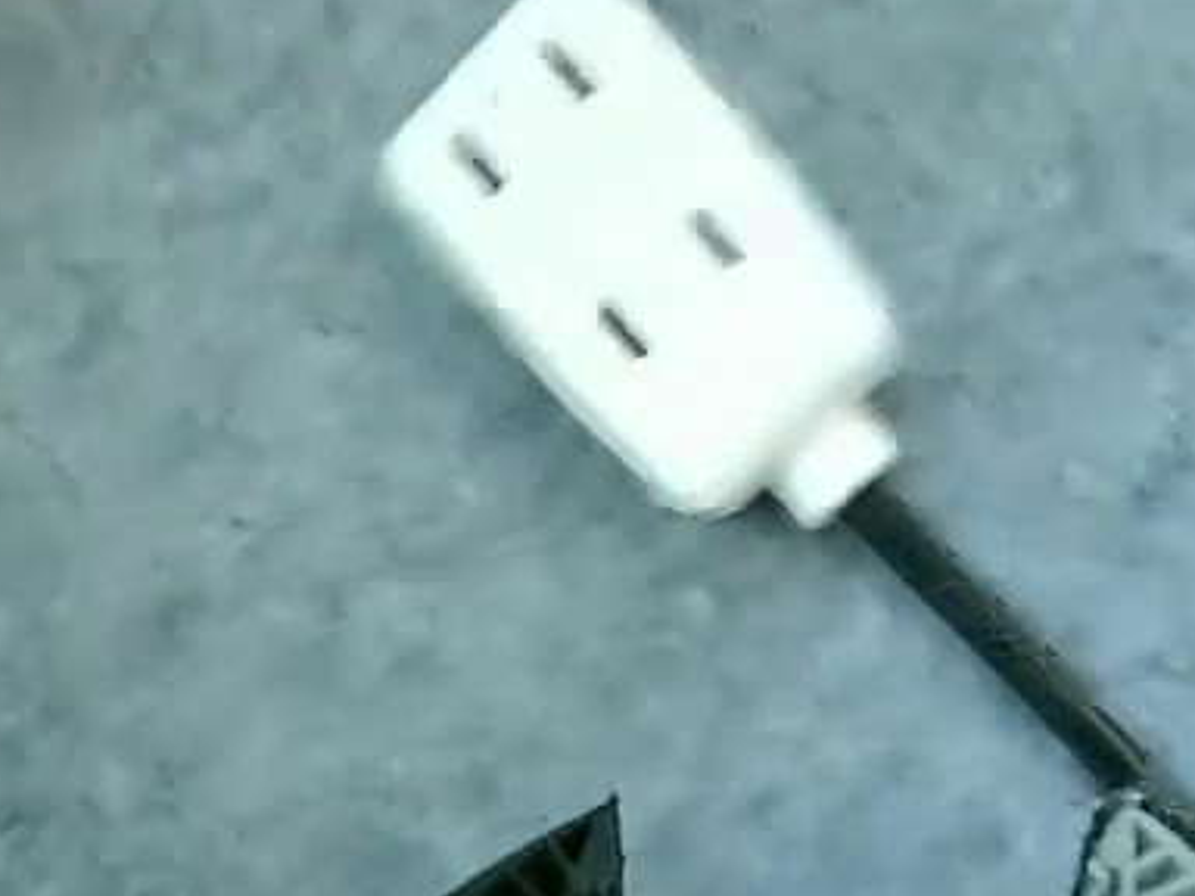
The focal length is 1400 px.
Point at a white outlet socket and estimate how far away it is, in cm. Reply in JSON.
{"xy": [639, 234], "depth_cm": 13.5}
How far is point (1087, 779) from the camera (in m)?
0.14
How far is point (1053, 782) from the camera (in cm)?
14.5
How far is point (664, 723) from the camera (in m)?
0.16
